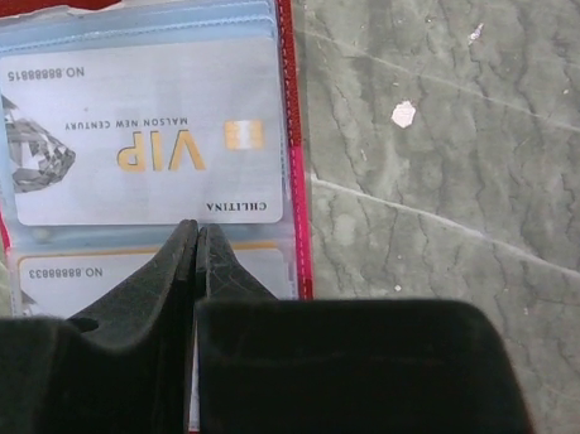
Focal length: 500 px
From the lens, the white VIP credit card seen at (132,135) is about 6 inches away.
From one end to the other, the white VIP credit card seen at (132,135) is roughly 3 inches.
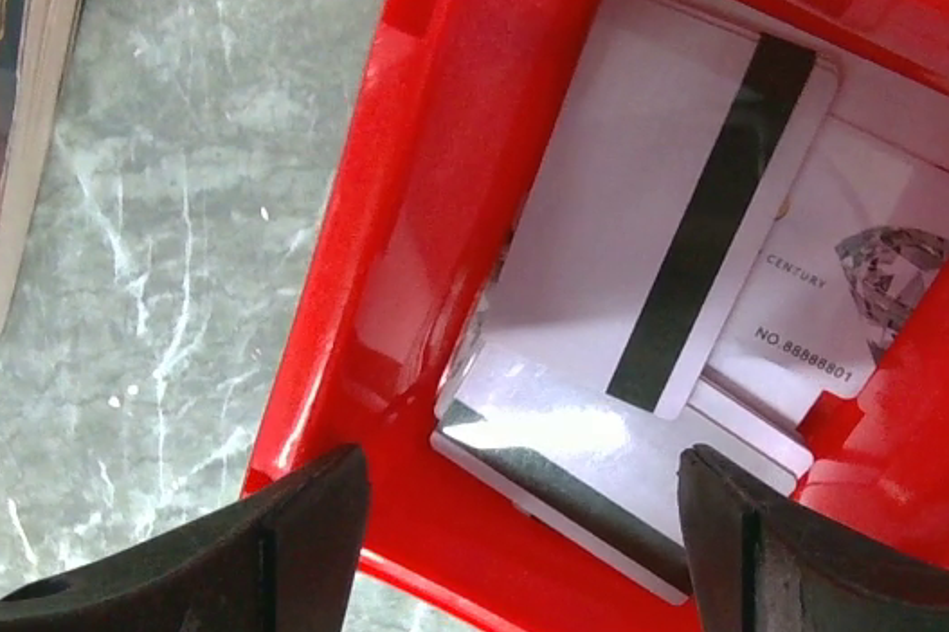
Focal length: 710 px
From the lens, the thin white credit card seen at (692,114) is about 6 inches away.
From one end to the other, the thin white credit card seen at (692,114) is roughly 3 inches.
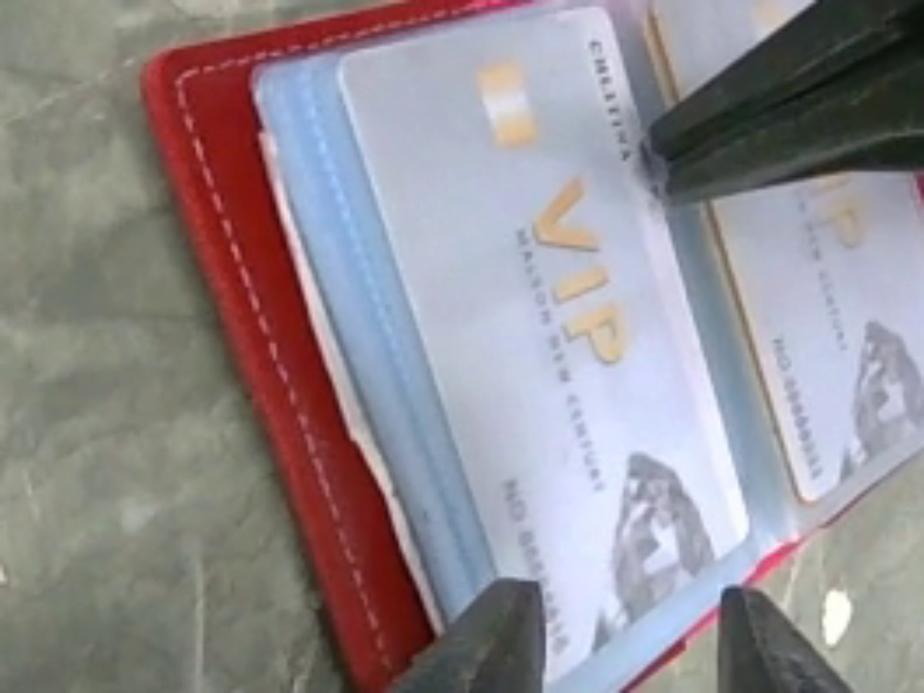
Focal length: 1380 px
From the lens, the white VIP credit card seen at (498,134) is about 7 inches away.
